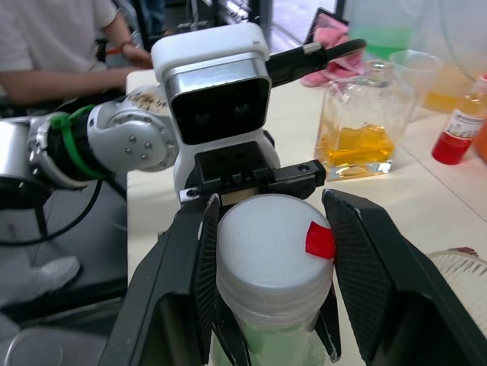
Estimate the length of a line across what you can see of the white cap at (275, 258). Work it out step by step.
Physical span ≈ 4.4 cm
Edge pixels: (275, 194), (275, 328)
Span in the image = 328 − 194 = 134 px
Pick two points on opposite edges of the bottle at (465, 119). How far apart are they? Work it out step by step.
Physical span ≈ 3.8 cm
Edge pixels: (453, 112), (480, 128)
Span in the image = √((480 − 453)² + (128 − 112)²) = 31 px
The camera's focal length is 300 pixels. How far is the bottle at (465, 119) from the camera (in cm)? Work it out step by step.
Distance = focal length × physical span ÷ span in the image = 300 × 3.8 ÷ 31 = 36.8 cm
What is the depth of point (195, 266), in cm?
6.2
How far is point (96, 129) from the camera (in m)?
0.213
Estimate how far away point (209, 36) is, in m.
0.110
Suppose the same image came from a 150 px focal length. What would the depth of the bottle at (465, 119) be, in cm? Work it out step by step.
Distance = focal length × physical span ÷ span in the image = 150 × 3.8 ÷ 31 = 18.4 cm
